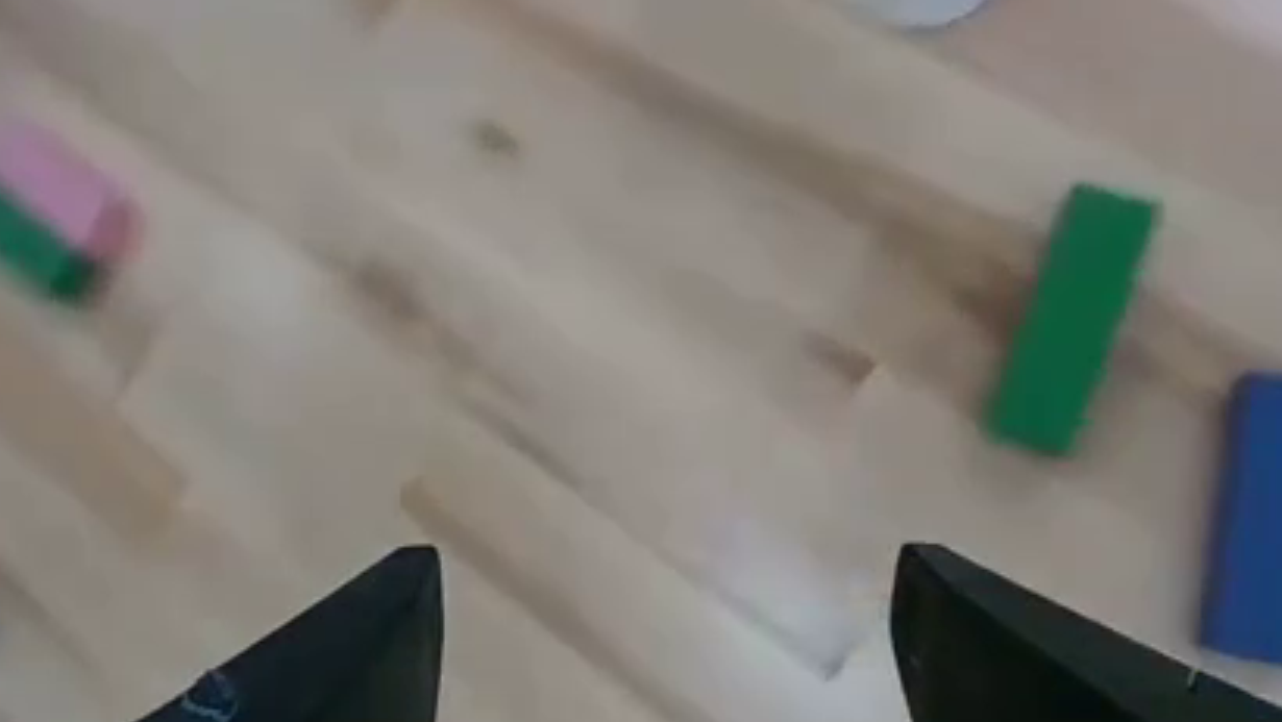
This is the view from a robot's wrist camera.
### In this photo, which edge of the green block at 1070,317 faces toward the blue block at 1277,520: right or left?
right

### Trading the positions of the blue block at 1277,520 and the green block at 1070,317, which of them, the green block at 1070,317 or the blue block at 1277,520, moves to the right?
the green block

